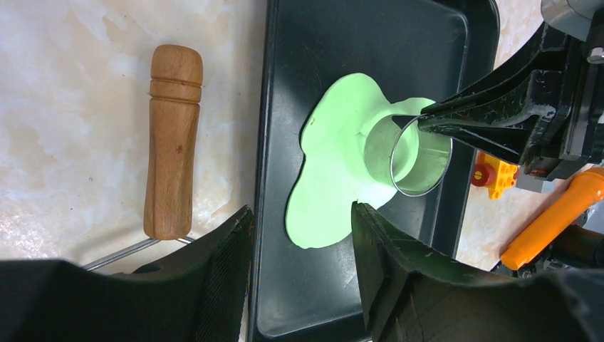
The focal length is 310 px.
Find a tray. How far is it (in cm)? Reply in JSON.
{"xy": [420, 43], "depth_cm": 28.7}
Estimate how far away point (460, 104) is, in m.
0.219
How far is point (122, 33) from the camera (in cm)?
17.9
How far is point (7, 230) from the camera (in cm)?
17.3
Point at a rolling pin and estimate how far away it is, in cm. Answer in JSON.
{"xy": [176, 68], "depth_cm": 17.2}
